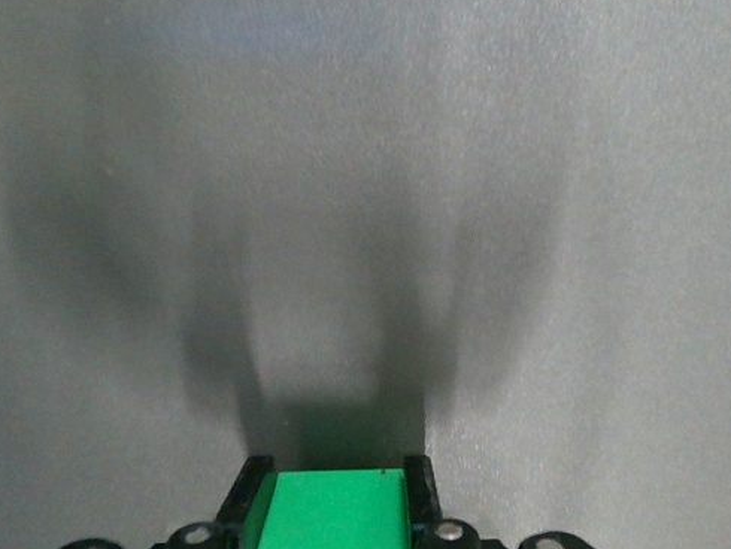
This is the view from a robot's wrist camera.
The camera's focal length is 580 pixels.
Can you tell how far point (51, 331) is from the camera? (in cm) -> 16.0
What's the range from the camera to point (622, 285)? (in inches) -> 5.8
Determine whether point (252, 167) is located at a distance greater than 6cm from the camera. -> Yes.
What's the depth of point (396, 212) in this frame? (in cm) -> 14.7
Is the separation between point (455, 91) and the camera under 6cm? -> No.
